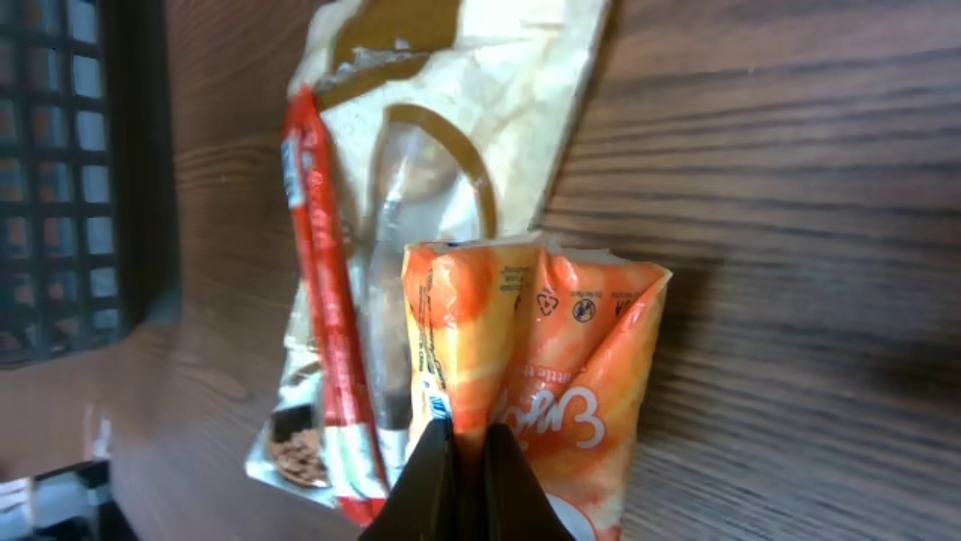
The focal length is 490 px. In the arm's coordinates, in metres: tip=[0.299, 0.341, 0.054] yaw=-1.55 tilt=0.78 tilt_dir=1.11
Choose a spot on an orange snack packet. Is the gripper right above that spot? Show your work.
Orange snack packet: pixel (560, 353)
Going straight down, the gripper lands at: (618, 374)
Error right in the picture ≈ 0.009 m (as if seen from straight overhead; perspective puts the point's pixel left of the landing spot)
Error up in the picture ≈ 0.018 m
Picture right, in the arm's axes = (cos(yaw), sin(yaw)) = (cos(-1.55), sin(-1.55)) = (0.021, -1.000)
Picture up, in the arm's axes = (-sin(yaw), cos(yaw)) = (1.000, 0.021)
Move = error right × picture right + error up × picture up = 0.009 × (0.021, -1.000) + 0.018 × (1.000, 0.021) = (0.018, -0.009) m
Target = tip + move = (0.299, 0.341) + (0.018, -0.009) = (0.317, 0.332) m
Length of the move = √(0.018² + (-0.009)²) = 0.02012 m
Lined up (within 0.02 m)? 0.02012 ≥ 0.02, so no
